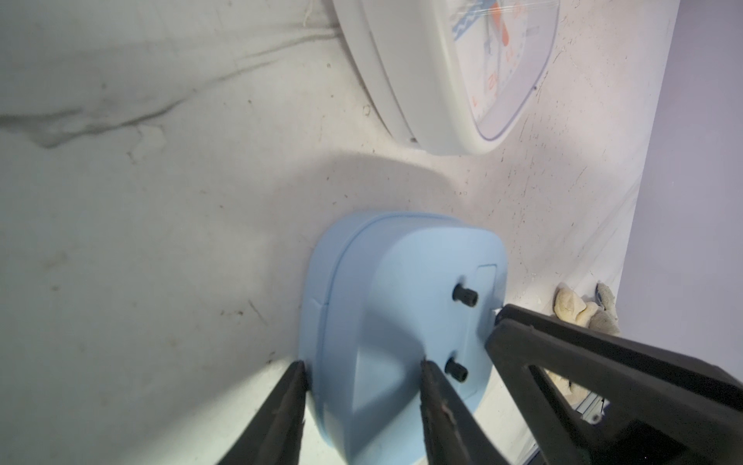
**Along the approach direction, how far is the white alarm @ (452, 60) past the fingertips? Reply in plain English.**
The remaining forward travel before the fingers are even with the white alarm @ (452, 60) is 26 millimetres.

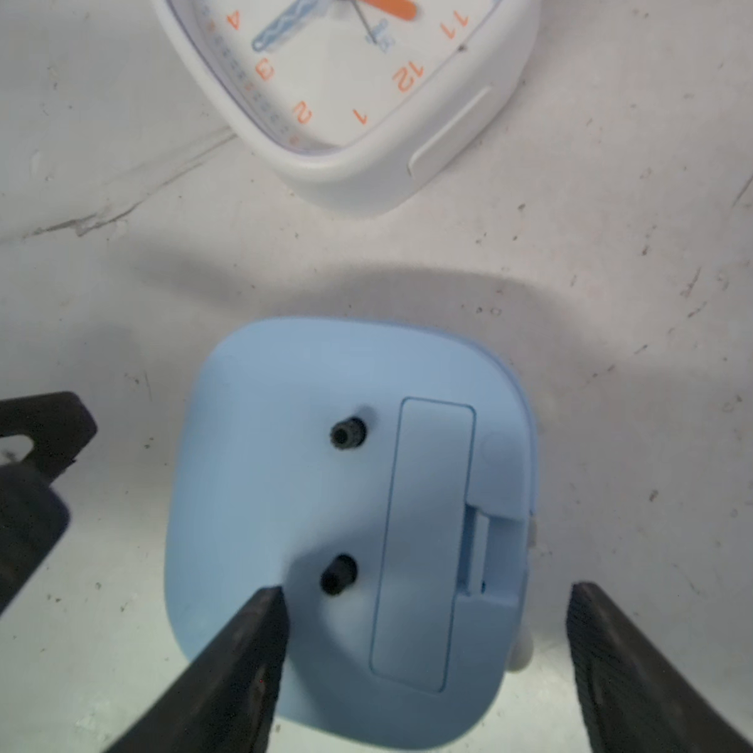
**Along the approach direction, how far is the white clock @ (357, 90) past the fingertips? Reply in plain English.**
The remaining forward travel before the fingers are even with the white clock @ (357, 90) is 72 millimetres.

